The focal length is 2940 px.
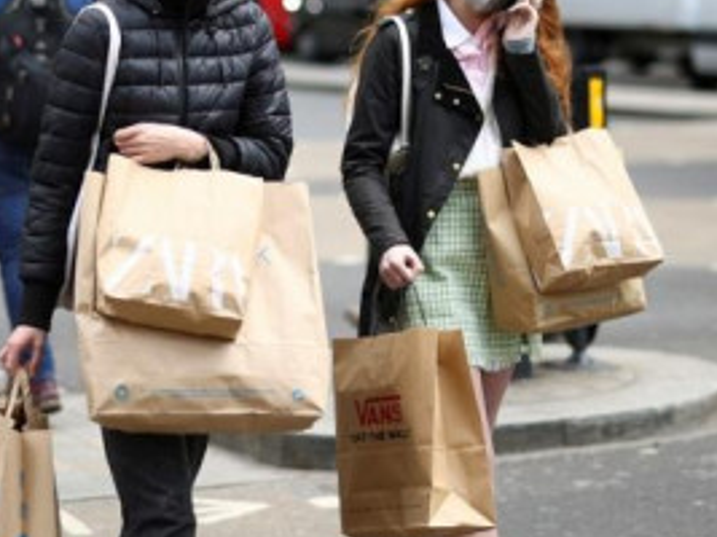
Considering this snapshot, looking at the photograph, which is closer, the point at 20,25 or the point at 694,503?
the point at 694,503

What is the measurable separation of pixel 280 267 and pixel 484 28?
36.6 inches

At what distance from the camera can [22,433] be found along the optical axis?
545 cm

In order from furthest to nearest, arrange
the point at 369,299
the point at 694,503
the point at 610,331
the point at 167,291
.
the point at 610,331, the point at 694,503, the point at 369,299, the point at 167,291

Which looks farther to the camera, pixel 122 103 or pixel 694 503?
pixel 694 503

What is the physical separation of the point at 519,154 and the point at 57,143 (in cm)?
97

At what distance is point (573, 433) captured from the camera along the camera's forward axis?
30.2ft

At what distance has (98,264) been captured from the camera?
17.4 feet

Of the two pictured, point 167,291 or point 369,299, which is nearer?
point 167,291

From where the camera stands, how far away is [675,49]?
31788mm

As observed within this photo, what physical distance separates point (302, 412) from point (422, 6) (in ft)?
3.71

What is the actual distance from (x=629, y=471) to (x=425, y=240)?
2.89 metres

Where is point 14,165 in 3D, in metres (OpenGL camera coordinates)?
(-1.17, 0.35, -9.99)

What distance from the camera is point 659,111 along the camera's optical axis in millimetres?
26464

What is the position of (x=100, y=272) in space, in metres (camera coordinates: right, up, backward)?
(-0.46, -0.01, -5.29)

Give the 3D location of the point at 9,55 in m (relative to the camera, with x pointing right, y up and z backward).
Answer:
(-1.17, 0.71, -9.78)

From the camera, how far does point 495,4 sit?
600 cm

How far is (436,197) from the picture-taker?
19.9 feet

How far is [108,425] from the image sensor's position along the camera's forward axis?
17.7ft

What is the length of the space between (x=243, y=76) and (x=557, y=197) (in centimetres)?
71

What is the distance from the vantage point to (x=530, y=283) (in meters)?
6.00

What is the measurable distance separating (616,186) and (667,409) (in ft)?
11.3

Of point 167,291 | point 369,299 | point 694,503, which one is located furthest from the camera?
point 694,503
